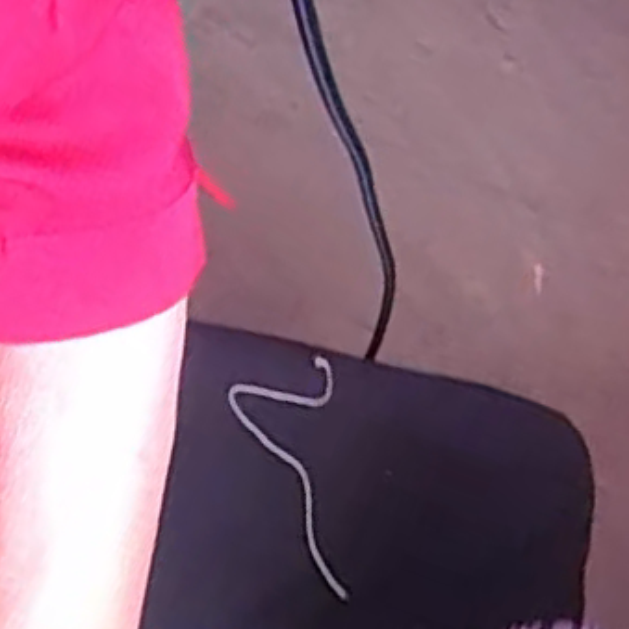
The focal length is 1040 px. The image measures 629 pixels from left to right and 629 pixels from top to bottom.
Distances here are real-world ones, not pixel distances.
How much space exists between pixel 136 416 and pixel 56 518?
40 millimetres

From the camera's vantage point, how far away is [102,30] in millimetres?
287

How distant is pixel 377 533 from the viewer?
0.546 meters

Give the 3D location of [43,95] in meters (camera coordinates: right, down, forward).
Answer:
(-0.072, -0.059, 0.283)

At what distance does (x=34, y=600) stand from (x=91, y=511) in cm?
3.3

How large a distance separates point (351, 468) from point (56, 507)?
0.236m

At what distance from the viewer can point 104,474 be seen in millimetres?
328

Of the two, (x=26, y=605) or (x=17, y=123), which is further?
(x=26, y=605)

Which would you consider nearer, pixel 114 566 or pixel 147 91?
pixel 147 91

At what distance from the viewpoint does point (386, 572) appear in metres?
0.547

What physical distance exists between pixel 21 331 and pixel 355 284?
3.543 feet

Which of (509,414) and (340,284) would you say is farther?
(340,284)

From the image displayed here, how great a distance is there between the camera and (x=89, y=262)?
1.023 feet

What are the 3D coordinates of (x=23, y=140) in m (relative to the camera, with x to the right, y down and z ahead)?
(-0.079, -0.047, 0.287)

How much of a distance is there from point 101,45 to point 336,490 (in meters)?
0.303

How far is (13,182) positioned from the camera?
29.5 centimetres

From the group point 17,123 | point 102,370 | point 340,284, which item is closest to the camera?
point 17,123

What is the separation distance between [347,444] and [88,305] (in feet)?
0.783

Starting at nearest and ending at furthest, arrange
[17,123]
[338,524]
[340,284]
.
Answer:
1. [17,123]
2. [338,524]
3. [340,284]

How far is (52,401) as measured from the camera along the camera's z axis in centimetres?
31.5

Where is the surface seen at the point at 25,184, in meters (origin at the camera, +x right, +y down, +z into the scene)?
(-0.081, -0.036, 0.294)

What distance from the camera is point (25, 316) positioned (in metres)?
0.325

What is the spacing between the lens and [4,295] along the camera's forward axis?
1.059 feet
